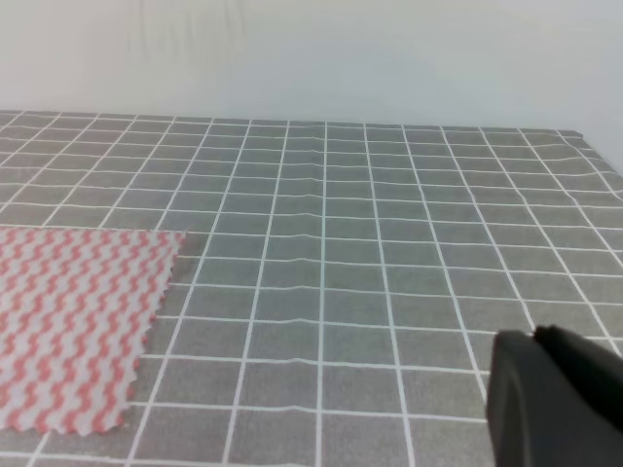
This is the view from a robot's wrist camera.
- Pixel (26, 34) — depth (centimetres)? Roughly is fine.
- approximately 53 cm
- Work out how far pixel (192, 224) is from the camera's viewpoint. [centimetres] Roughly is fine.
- approximately 42 cm
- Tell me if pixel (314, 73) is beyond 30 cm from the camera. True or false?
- true
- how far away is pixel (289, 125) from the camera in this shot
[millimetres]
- approximately 590 mm
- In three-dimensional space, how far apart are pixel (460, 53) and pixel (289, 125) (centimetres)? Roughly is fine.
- approximately 17 cm
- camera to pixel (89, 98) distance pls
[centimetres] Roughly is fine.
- approximately 58 cm
